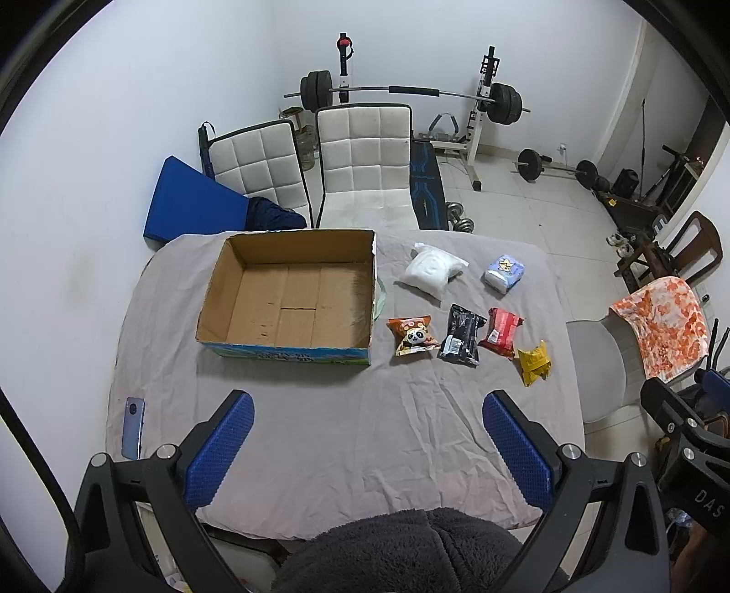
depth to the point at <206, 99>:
79.6 centimetres
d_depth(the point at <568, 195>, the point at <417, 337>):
144.3 centimetres
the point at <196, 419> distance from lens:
48.4 centimetres
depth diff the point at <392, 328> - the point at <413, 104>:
-119.5 centimetres
